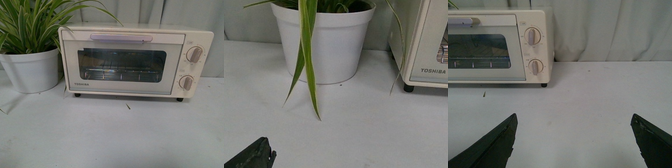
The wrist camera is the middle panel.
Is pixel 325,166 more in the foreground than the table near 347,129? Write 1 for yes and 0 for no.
1

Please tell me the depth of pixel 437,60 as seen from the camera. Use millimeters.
358 millimeters

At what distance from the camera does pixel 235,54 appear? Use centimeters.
52.7 centimeters

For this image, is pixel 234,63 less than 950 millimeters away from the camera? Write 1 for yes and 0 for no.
1

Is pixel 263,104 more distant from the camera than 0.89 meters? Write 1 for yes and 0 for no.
0

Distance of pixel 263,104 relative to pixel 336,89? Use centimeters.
12.8 centimeters

